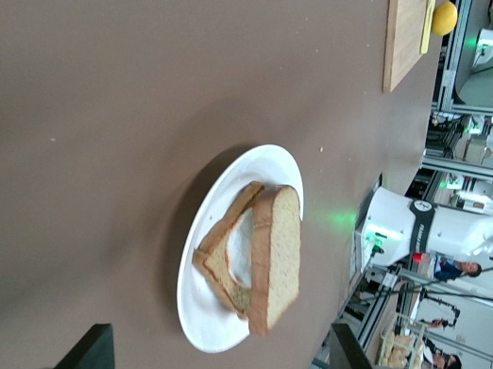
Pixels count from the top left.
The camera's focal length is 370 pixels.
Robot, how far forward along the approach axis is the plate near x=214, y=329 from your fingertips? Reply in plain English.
20.9 centimetres in the pointing direction.

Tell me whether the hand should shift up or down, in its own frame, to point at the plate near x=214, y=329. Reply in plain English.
You'd move down.

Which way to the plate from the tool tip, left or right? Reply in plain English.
The answer is left.

